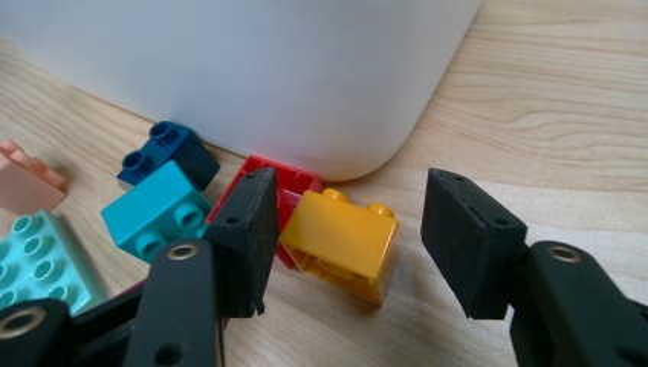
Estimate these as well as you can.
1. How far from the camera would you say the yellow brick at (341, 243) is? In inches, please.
3.8 inches
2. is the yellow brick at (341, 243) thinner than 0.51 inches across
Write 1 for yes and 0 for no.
0
